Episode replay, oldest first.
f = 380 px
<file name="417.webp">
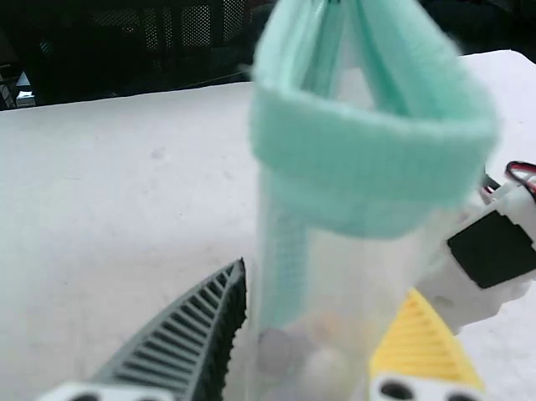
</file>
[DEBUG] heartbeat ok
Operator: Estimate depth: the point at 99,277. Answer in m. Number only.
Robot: 0.274
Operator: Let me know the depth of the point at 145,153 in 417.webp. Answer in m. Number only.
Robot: 0.377
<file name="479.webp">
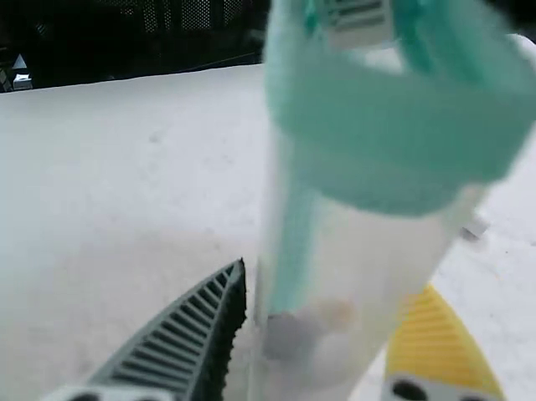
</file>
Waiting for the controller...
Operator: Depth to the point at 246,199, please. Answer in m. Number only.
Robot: 0.324
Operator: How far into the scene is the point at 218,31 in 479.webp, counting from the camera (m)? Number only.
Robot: 0.546
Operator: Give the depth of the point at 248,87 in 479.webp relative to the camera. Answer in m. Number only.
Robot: 0.446
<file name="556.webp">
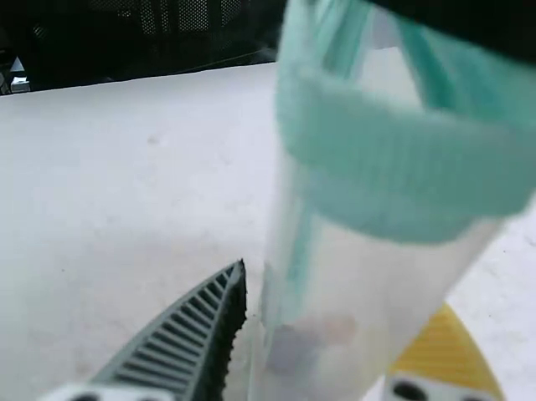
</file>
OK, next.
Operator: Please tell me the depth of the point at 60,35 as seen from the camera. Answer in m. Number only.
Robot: 0.500
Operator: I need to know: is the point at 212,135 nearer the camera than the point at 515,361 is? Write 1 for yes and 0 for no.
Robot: 0
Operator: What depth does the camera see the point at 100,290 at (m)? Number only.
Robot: 0.259
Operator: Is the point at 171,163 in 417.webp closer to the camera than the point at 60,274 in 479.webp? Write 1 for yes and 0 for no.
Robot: 0
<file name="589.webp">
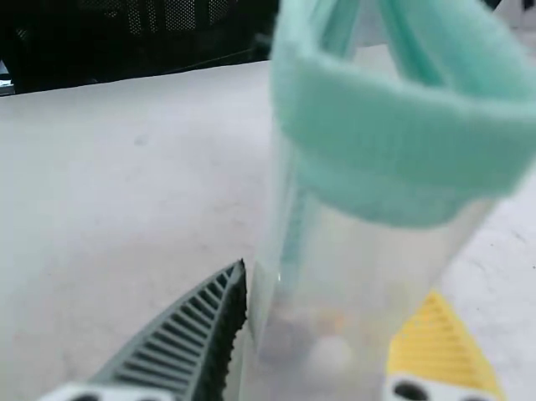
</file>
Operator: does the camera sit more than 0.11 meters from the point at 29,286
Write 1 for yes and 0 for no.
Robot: 1
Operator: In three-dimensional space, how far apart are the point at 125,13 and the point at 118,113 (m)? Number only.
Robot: 0.184
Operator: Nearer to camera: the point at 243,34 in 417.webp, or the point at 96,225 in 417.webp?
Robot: point at 96,225 in 417.webp
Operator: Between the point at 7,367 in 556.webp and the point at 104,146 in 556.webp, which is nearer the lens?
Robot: point at 7,367 in 556.webp
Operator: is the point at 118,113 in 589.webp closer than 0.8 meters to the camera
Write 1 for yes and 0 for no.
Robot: 1
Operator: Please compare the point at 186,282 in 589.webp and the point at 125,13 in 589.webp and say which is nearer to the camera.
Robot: point at 186,282 in 589.webp
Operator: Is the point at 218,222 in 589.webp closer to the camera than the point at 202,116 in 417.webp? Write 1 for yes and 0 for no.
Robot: 1
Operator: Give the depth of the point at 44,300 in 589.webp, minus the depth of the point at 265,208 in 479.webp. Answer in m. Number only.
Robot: -0.067
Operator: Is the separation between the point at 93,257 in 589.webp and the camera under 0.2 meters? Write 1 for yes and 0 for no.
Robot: 0
